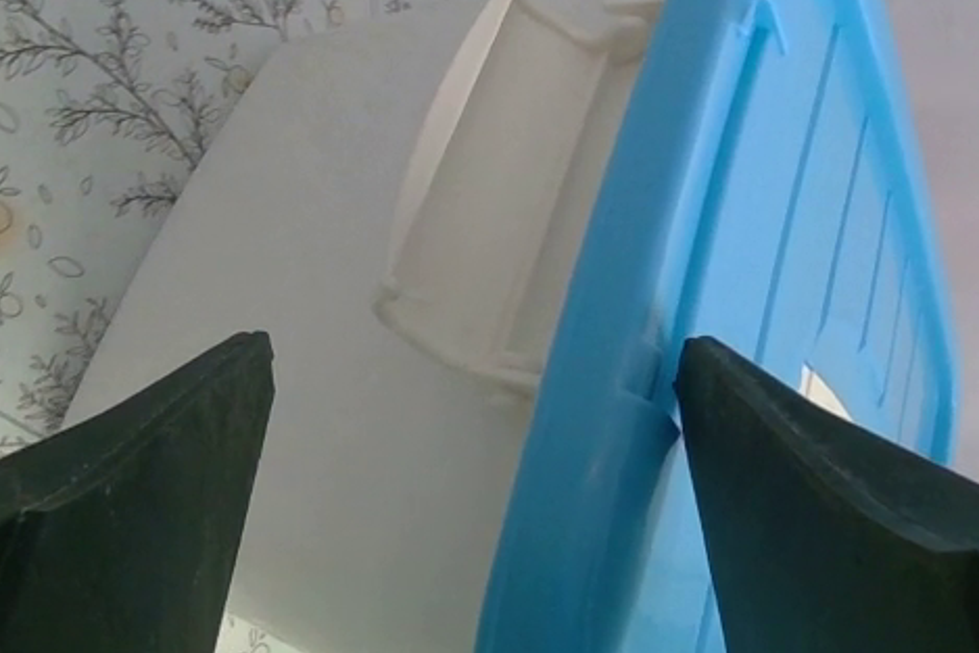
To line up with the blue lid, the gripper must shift right.
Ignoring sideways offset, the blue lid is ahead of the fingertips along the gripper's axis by 3 cm.
